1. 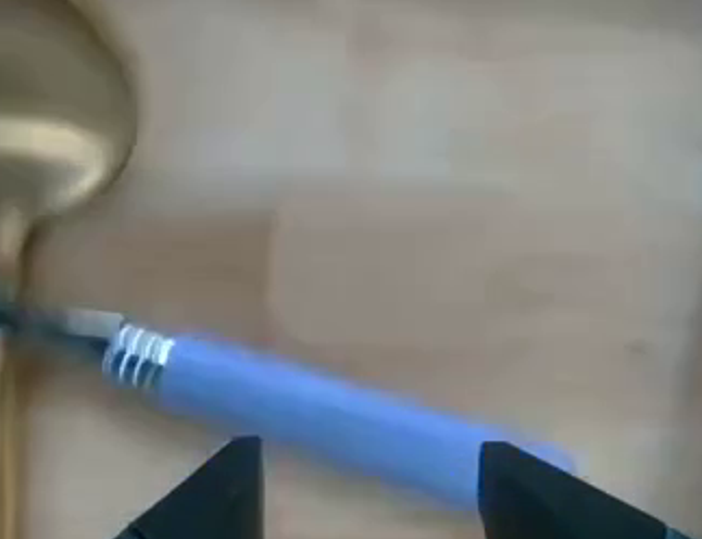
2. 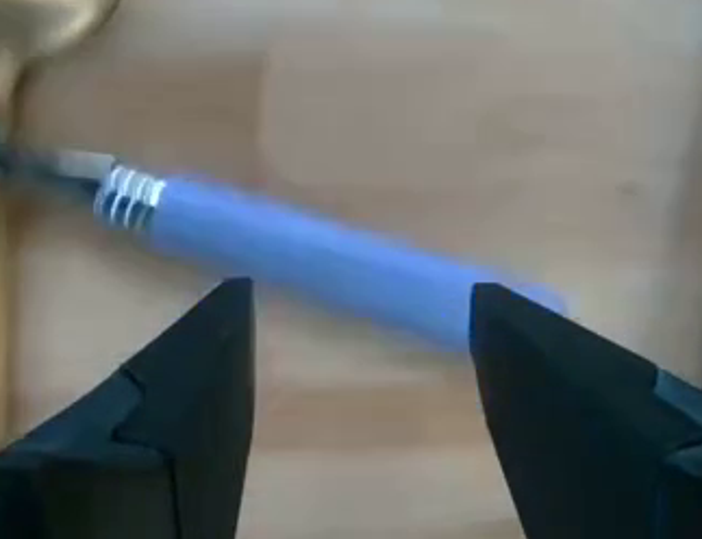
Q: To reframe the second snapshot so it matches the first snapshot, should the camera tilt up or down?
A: up
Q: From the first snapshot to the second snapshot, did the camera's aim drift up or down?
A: down
